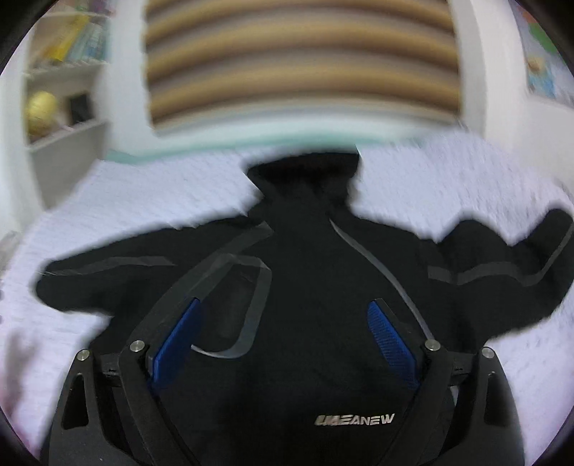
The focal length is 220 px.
Operator: How far from the surface at <245, 330> is the black jacket @ <305, 305>?
Robot: about 0.081 m
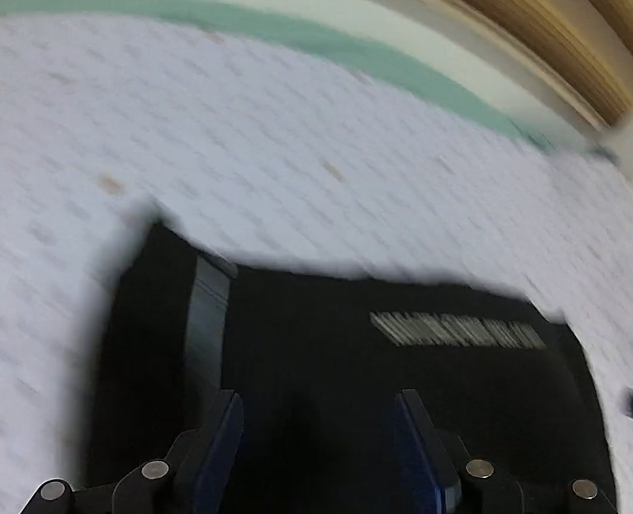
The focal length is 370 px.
Operator: How far from the surface at <320, 237> is the surface at <561, 286>?
Robot: about 0.476 m
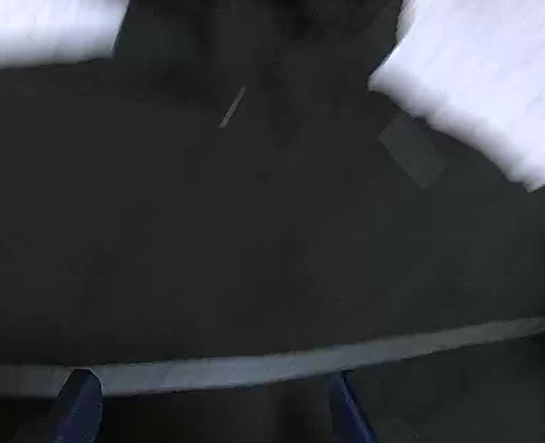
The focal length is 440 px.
Operator: How far from the large black hooded jacket @ <156, 216> is the surface at <367, 421>?
Robot: about 0.122 m
